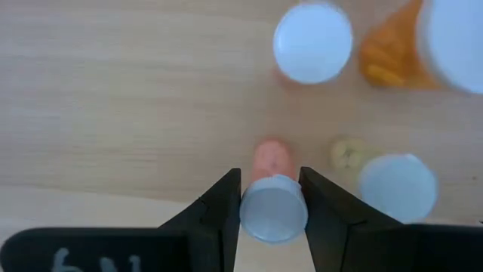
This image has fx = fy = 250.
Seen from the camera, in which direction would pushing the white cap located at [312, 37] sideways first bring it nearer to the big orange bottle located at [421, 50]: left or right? right
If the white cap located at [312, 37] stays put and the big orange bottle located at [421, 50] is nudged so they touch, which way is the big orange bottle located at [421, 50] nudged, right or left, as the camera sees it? left
